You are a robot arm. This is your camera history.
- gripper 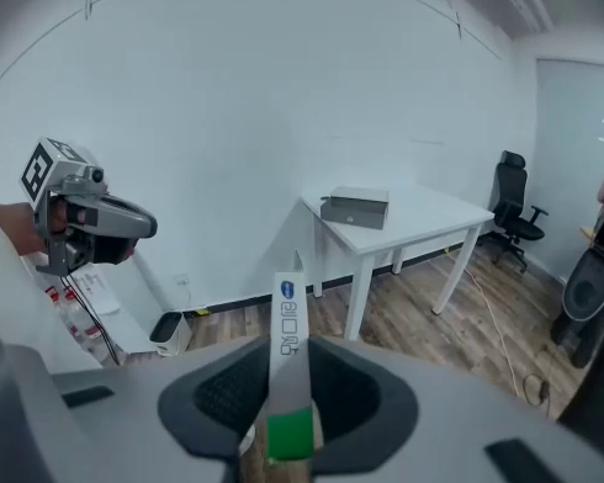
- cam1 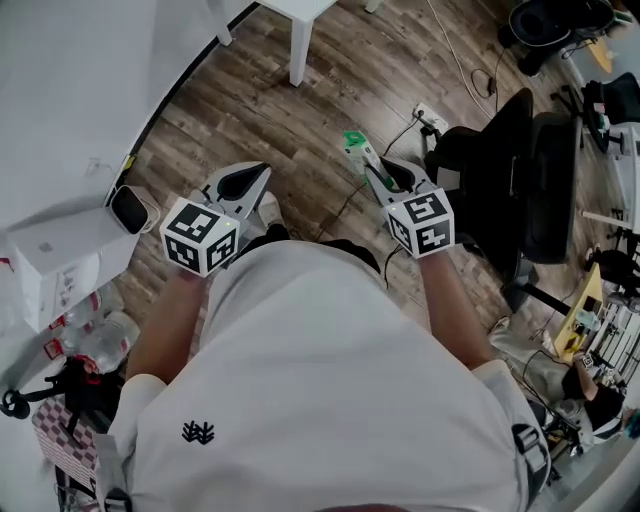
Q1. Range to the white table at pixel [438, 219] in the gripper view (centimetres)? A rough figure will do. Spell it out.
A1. Sixty-eight centimetres

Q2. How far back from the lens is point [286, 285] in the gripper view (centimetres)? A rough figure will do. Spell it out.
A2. Twelve centimetres

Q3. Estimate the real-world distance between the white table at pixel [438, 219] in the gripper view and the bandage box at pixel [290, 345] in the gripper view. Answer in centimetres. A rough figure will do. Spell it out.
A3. Eighty-three centimetres

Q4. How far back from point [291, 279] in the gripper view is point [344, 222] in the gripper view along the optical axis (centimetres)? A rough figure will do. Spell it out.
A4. Fifty-five centimetres

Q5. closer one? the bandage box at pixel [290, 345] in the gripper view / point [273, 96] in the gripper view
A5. The bandage box at pixel [290, 345] in the gripper view

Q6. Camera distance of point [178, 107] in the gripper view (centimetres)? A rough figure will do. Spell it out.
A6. Sixty-five centimetres

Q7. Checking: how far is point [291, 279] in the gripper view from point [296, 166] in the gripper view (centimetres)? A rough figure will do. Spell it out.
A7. Ninety-three centimetres

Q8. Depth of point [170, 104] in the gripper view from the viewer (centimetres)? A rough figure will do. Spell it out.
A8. Sixty-three centimetres

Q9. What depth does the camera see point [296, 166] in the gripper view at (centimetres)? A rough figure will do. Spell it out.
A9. Ninety-five centimetres

